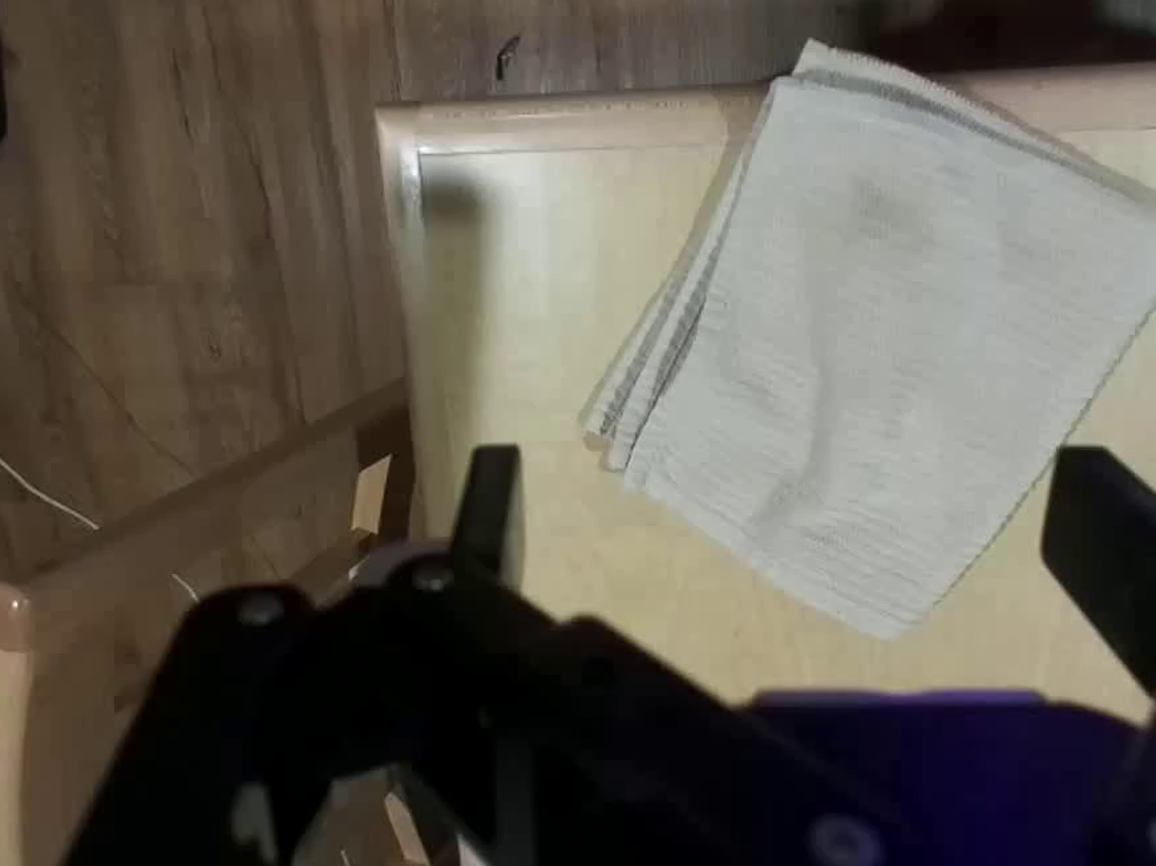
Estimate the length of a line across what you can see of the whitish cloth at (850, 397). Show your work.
Real size ≈ 22.5 cm
Opposite edges: (753, 566), (1012, 120)
Size in the image = √((1012 − 753)² + (566 − 120)²) = 516 px
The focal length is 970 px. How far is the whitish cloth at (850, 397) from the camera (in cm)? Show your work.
Distance from the camera = focal length × real size ÷ size in the image = 970 × 22.5 ÷ 516 = 42.3 cm
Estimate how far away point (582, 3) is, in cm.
124.6
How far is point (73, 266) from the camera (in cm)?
157.3
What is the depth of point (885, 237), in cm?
40.8
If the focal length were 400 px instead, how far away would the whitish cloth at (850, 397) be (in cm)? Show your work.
Distance from the camera = focal length × real size ÷ size in the image = 400 × 22.5 ÷ 516 = 17.4 cm
